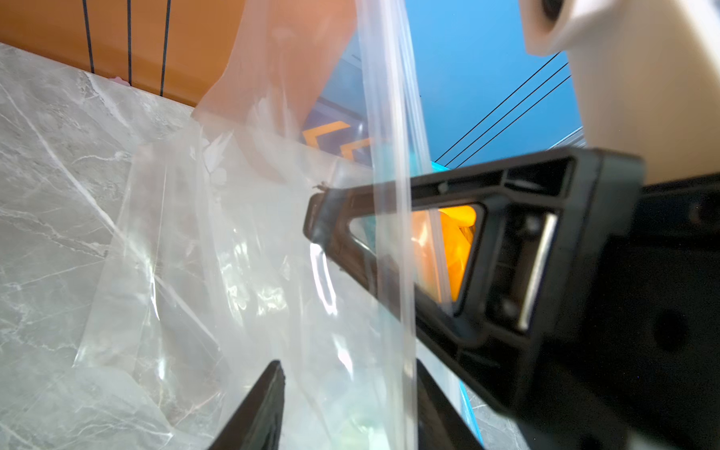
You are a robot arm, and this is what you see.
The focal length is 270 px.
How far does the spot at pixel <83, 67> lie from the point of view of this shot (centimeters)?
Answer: The camera is 31.4 centimeters from the spot at pixel <83, 67>.
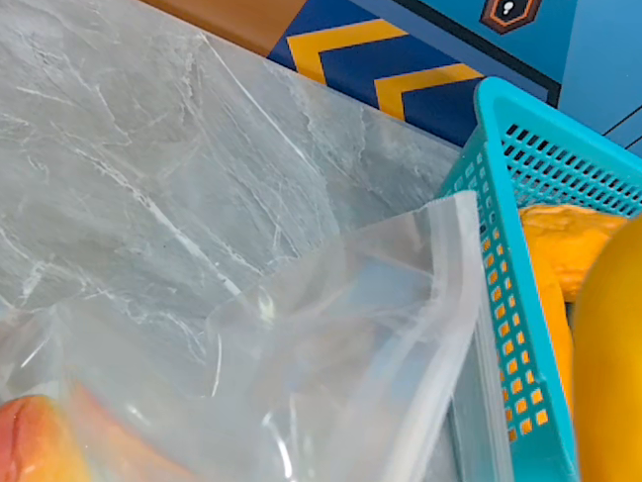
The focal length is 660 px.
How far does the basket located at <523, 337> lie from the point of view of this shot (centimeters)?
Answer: The camera is 33.9 centimeters from the basket located at <523, 337>.
